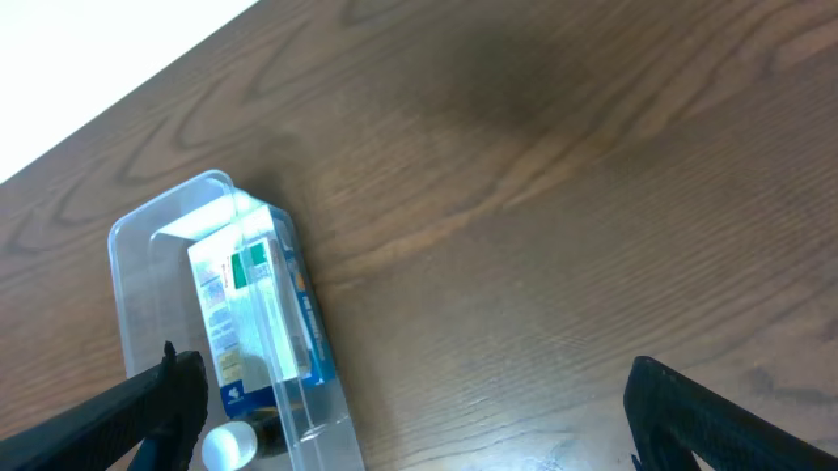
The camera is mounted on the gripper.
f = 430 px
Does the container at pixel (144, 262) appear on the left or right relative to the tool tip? left
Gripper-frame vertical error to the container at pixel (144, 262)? 109 mm down
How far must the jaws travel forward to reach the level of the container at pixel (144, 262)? 259 mm
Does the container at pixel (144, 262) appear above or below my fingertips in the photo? above
